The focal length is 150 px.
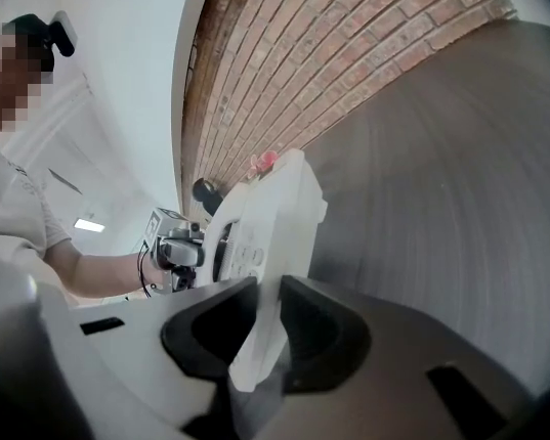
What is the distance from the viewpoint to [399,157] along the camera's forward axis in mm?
188

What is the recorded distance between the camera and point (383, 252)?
151mm

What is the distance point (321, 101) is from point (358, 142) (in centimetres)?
29.3

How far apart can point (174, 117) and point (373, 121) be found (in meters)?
0.956

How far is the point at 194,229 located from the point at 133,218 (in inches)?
185.30

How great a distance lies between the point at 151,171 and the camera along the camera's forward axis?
1603 mm

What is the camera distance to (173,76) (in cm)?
41.3

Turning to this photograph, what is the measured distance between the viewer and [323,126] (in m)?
0.536

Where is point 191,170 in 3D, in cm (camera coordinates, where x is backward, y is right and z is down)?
(-139.8, -85.9, -49.4)

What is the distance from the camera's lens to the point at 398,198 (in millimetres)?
164

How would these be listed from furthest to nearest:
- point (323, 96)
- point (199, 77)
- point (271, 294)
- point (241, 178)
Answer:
1. point (241, 178)
2. point (199, 77)
3. point (323, 96)
4. point (271, 294)

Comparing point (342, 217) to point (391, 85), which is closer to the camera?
point (342, 217)

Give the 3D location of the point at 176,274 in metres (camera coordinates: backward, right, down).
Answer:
(-0.230, -0.164, 0.096)

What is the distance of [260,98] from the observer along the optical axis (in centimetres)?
52.9

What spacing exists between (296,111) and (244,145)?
396 mm

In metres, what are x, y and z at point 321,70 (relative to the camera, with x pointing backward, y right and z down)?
(-0.355, 0.156, -0.478)

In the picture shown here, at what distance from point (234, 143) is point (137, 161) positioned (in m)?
1.784

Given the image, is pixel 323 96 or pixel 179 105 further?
pixel 179 105

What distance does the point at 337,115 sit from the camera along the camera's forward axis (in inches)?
18.54

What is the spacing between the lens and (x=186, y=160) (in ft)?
4.121

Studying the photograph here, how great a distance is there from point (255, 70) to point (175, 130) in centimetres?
66.8

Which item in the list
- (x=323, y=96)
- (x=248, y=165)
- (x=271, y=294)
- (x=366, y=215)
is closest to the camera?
(x=271, y=294)

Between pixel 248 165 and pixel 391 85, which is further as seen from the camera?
pixel 248 165
